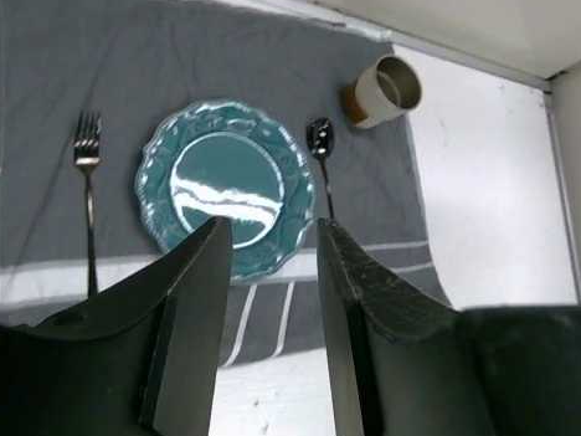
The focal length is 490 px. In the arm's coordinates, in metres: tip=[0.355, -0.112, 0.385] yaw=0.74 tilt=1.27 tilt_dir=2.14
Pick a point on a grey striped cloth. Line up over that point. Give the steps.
Grey striped cloth: pixel (65, 45)
Going straight down, the gripper lands at: (106, 305)
Error right in the image ≈ -0.071 m
Error up in the image ≈ 0.260 m
Image right, in the arm's axes = (cos(yaw), sin(yaw)) = (cos(0.74), sin(0.74)) = (0.738, 0.674)
Image up, in the arm's axes = (-sin(yaw), cos(yaw)) = (-0.674, 0.738)
Move = error right * image right + error up * image up = -0.071 * (0.738, 0.674) + 0.260 * (-0.674, 0.738) = (-0.228, 0.144) m
Goal = tip + move = (0.355, -0.112) + (-0.228, 0.144) = (0.127, 0.032) m
Length of the move = sqrt((-0.228)^2 + 0.144^2) = 0.270 m
Lined up to begin with (within 0.02 m)? 0.270 >= 0.02, so no
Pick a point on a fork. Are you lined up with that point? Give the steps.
Fork: pixel (86, 136)
Going straight down, the gripper lands at: (106, 305)
Error right in the image ≈ -0.039 m
Error up in the image ≈ 0.164 m
Image right, in the arm's axes = (cos(yaw), sin(yaw)) = (cos(0.74), sin(0.74)) = (0.738, 0.674)
Image up, in the arm's axes = (-sin(yaw), cos(yaw)) = (-0.674, 0.738)
Move = error right * image right + error up * image up = -0.039 * (0.738, 0.674) + 0.164 * (-0.674, 0.738) = (-0.139, 0.095) m
Goal = tip + move = (0.355, -0.112) + (-0.139, 0.095) = (0.216, -0.017) m
Length of the move = sqrt((-0.139)^2 + 0.095^2) = 0.168 m
Lined up (within 0.02 m)? 0.168 >= 0.02, so no
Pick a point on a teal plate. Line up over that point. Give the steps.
Teal plate: pixel (219, 159)
Going straight down, the gripper lands at: (106, 305)
Error right in the image ≈ 0.102 m
Error up in the image ≈ 0.161 m
Image right, in the arm's axes = (cos(yaw), sin(yaw)) = (cos(0.74), sin(0.74)) = (0.738, 0.674)
Image up, in the arm's axes = (-sin(yaw), cos(yaw)) = (-0.674, 0.738)
Move = error right * image right + error up * image up = 0.102 * (0.738, 0.674) + 0.161 * (-0.674, 0.738) = (-0.033, 0.188) m
Goal = tip + move = (0.355, -0.112) + (-0.033, 0.188) = (0.322, 0.076) m
Length of the move = sqrt((-0.033)^2 + 0.188^2) = 0.191 m
Lined up to begin with (within 0.02 m)? 0.191 >= 0.02, so no
